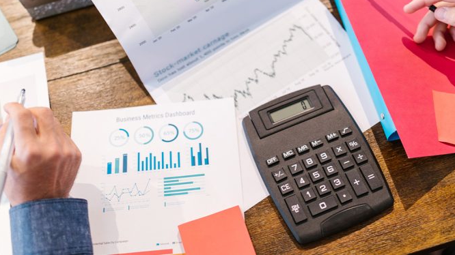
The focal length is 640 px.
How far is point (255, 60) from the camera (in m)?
0.924
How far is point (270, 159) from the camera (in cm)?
82.5
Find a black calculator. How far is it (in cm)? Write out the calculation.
Position in the image: (315, 163)
Endpoints: (276, 99), (354, 224)
Size in the image = √((354 - 276)² + (224 - 99)²) = 147 px
Physical size ≈ 18.9 cm
Distance from the camera = focal length · physical size / size in the image = 640 · 18.9 / 147 = 82.3 cm
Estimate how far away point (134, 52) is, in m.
0.887
